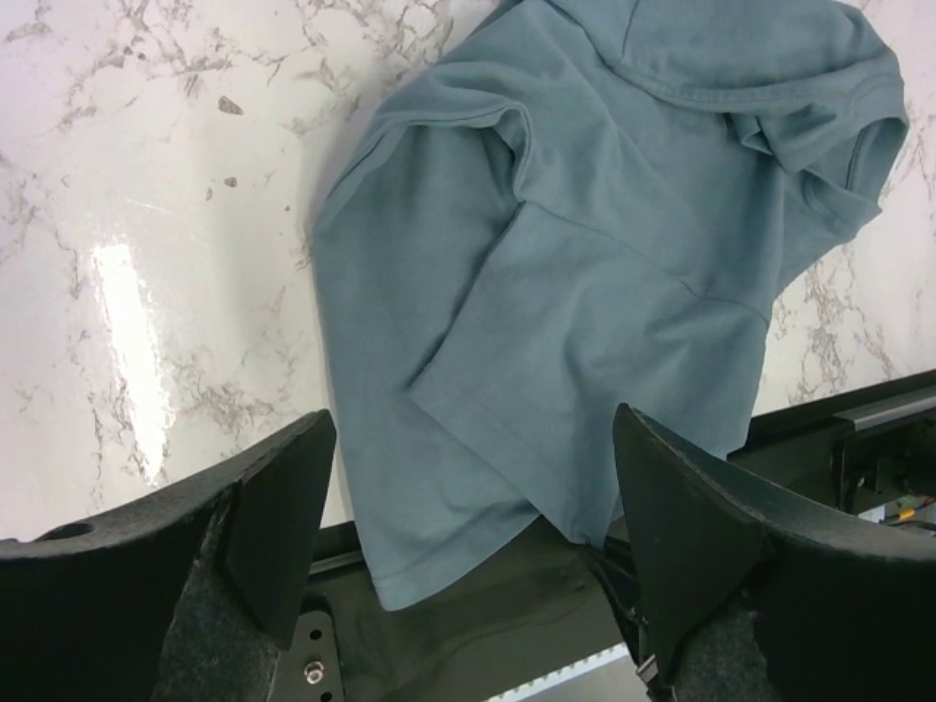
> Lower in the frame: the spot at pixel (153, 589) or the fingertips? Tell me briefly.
The spot at pixel (153, 589) is lower in the frame.
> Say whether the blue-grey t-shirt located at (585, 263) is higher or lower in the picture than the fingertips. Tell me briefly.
In the picture, the blue-grey t-shirt located at (585, 263) appears higher than the fingertips.
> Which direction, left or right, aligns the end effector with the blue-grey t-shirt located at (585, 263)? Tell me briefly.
My answer: right.
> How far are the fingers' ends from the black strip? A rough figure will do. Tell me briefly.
That's about 0.25m.
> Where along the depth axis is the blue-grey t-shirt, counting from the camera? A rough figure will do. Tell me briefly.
About 0.34m.
